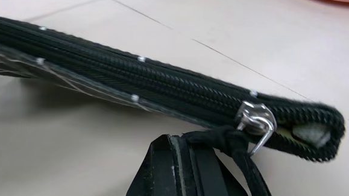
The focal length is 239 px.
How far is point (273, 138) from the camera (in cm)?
8.2
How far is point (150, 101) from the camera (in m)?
0.087
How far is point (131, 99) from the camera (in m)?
0.089
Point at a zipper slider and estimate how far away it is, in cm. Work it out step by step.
Position in the image: (255, 120)
Edges: (245, 101), (264, 142)
Apparent span = sqrt((264 - 245)^2 + (142 - 101)^2) = 45 px
Real span: about 1.5 cm
Depth = focal length * real span / apparent span = 239 * 1.5 / 45 = 8.0 cm
